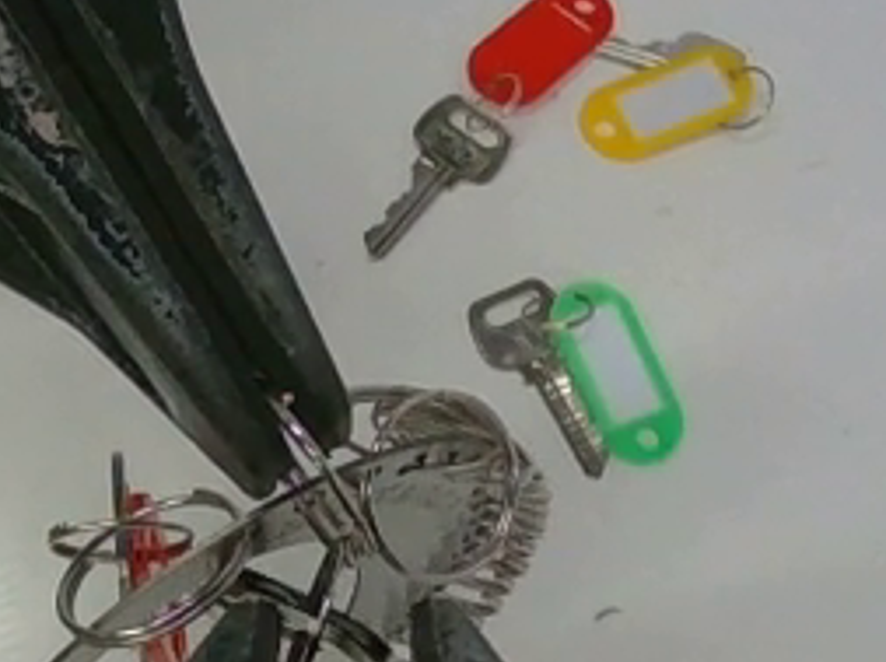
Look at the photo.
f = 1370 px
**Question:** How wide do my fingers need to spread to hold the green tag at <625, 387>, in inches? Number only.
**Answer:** 0.8

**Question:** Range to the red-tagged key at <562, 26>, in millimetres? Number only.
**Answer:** 363

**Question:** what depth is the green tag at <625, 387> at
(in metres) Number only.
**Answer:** 0.334

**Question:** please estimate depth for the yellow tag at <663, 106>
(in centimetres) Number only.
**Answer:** 36.0

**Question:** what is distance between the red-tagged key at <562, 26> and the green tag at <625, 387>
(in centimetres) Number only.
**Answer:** 10.2

